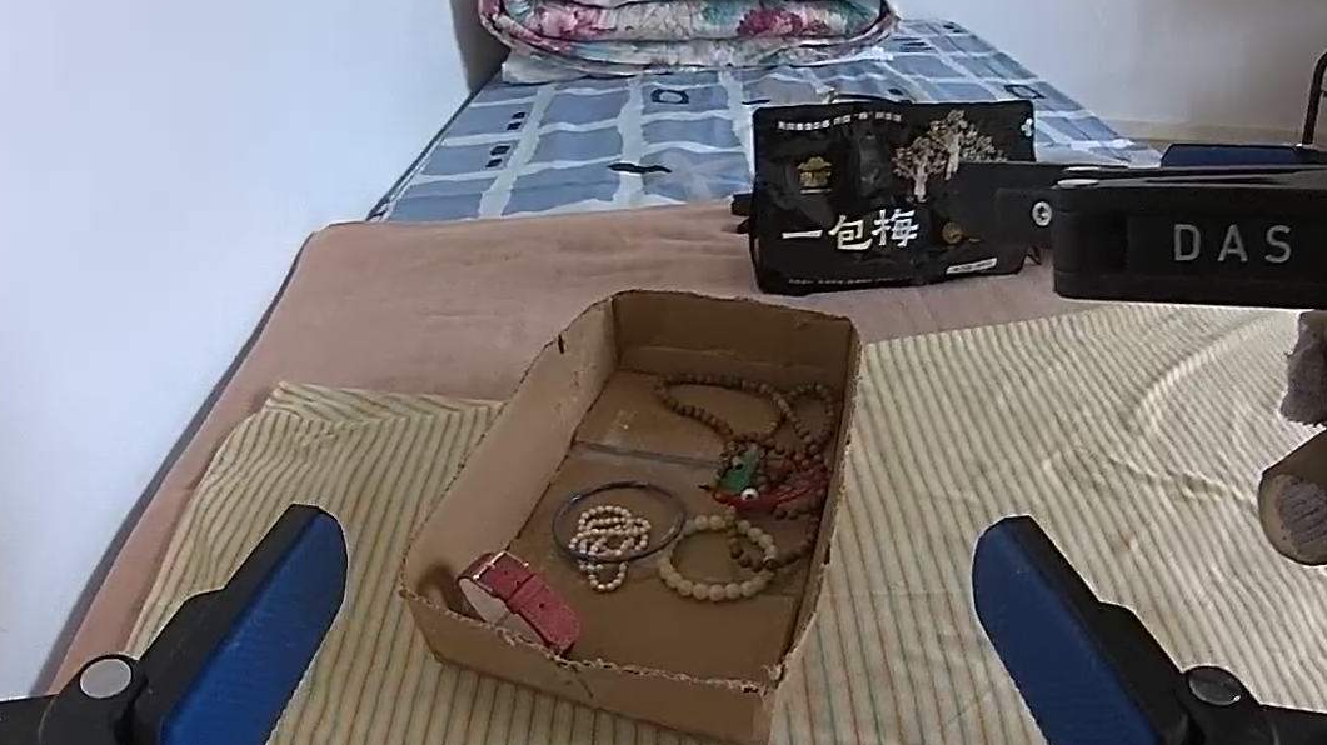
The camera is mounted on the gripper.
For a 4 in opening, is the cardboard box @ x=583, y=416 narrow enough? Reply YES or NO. NO
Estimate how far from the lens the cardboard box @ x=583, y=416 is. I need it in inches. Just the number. 18.6
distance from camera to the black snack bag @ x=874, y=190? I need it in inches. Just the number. 22.7
